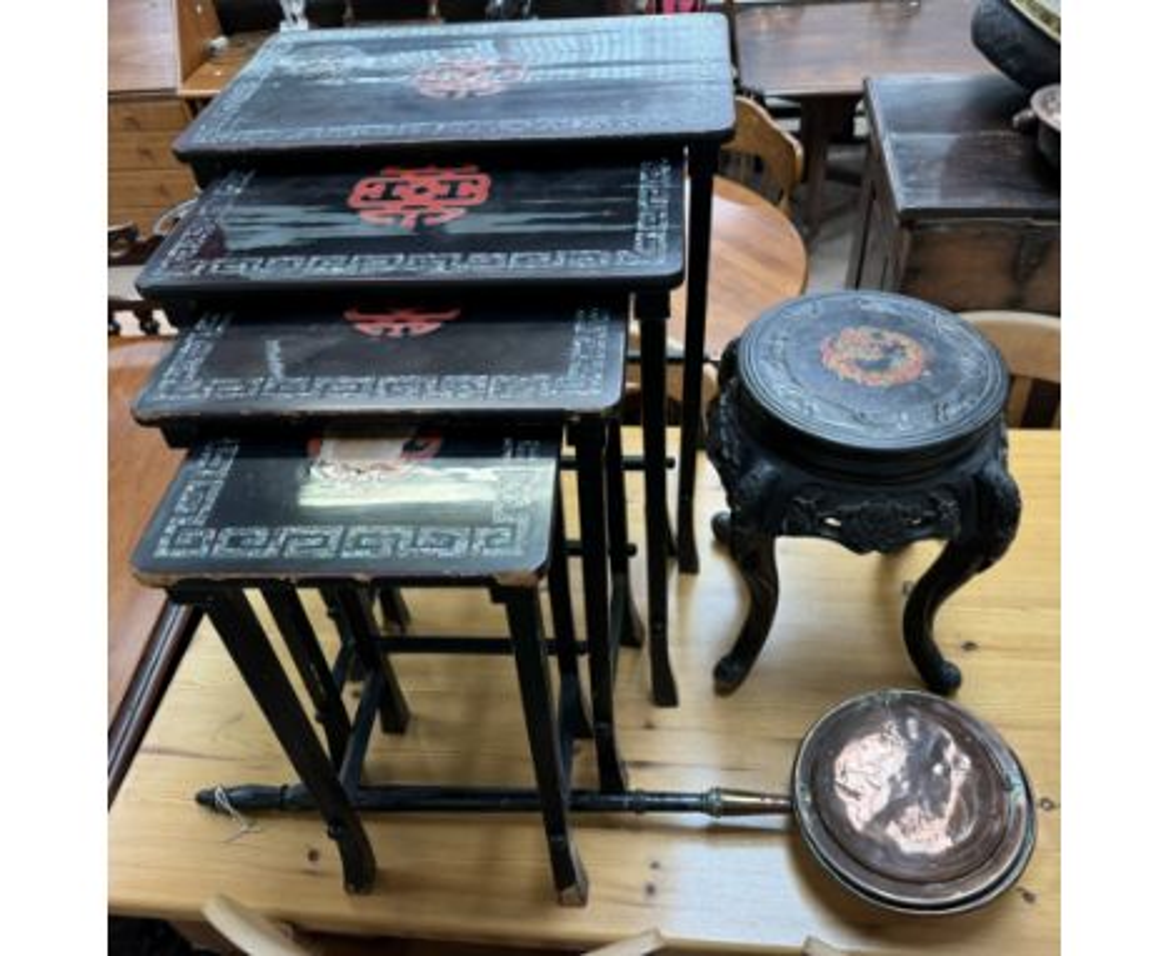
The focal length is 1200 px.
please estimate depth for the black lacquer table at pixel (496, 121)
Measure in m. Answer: 1.28
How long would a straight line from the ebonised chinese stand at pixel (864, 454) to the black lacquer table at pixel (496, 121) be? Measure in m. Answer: 0.53
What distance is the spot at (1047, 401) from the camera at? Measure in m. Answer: 1.99
